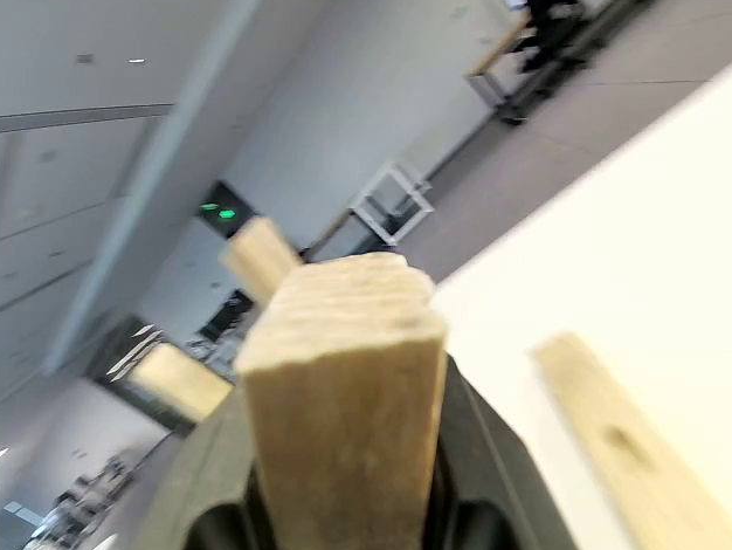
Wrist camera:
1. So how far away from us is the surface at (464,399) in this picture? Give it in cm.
About 6.6 cm
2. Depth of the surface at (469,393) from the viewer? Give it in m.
About 0.068 m
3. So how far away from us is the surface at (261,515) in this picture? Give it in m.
About 0.055 m
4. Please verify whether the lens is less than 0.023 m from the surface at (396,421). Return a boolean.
False
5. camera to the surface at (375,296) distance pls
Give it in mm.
About 65 mm
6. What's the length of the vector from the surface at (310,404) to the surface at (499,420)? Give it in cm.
About 3.4 cm
